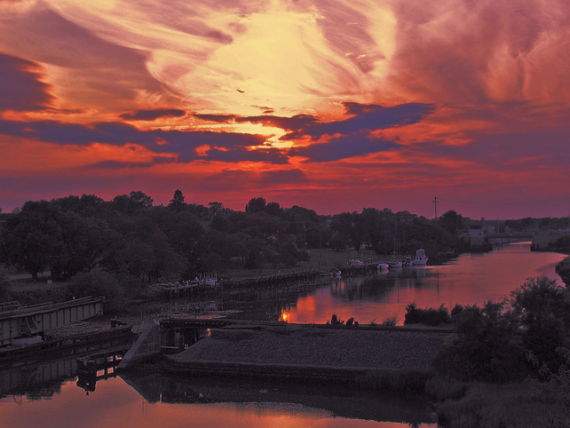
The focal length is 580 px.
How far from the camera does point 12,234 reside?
74.5 meters

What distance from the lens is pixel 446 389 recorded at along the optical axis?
3196 centimetres

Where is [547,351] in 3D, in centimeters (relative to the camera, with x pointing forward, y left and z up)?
(3264, -1419, -738)

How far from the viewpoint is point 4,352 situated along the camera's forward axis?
4369 cm

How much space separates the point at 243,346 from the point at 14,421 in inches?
609

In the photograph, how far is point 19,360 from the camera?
143 ft

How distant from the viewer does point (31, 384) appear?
1484 inches

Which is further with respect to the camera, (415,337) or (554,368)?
(415,337)

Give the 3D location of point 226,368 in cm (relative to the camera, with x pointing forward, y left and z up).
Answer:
(3876, 383, -1006)

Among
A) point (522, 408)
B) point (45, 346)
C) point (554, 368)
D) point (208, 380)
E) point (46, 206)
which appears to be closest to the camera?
point (522, 408)

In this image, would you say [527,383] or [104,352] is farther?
[104,352]

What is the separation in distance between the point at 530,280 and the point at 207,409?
825 inches

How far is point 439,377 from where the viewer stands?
33.5 meters

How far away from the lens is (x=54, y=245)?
73.6 metres

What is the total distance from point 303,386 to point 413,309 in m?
17.1

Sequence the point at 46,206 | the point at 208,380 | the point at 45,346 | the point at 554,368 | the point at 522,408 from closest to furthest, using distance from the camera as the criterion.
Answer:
the point at 522,408 → the point at 554,368 → the point at 208,380 → the point at 45,346 → the point at 46,206

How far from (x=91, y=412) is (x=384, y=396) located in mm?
15998

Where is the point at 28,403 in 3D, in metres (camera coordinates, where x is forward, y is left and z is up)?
(33.50, 14.56, -10.72)

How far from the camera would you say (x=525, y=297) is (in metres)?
34.4

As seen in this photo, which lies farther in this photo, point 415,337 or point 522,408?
point 415,337

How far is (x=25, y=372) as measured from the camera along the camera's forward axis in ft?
134

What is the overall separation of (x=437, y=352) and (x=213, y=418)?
14226 millimetres

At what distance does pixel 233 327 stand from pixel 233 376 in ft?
24.8
